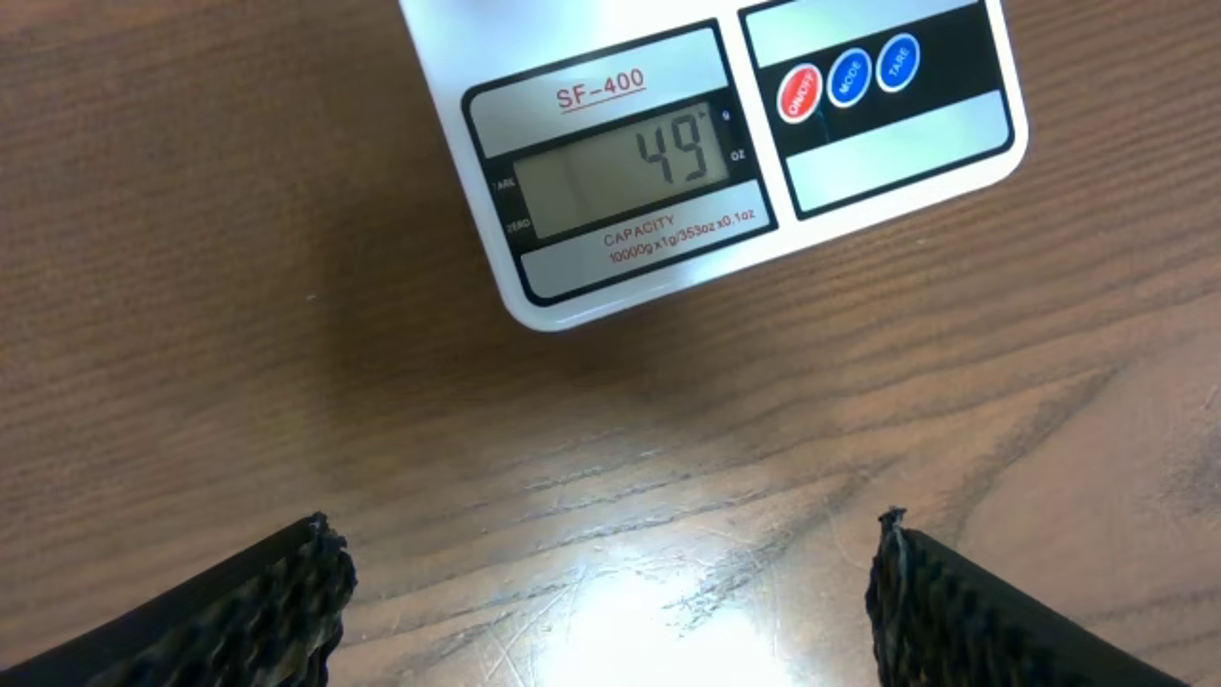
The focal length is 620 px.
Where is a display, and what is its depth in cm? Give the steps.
Position in the image: (655, 159)
Endpoints: (524, 201), (717, 138)
Apparent size = sqrt((717 - 524)^2 + (201 - 138)^2) = 203 px
Actual size: about 5.1 cm
Depth = focal length * actual size / apparent size = 620 * 5.1 / 203 = 15.6 cm
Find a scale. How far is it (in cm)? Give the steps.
Position in the image: (689, 136)
Endpoints: (456, 165), (1015, 165)
Apparent size = 1015 - 456 = 559 px
Actual size: about 15.0 cm
Depth = focal length * actual size / apparent size = 620 * 15.0 / 559 = 16.6 cm
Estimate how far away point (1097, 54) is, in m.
0.189
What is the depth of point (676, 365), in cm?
17.1
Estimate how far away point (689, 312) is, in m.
0.172
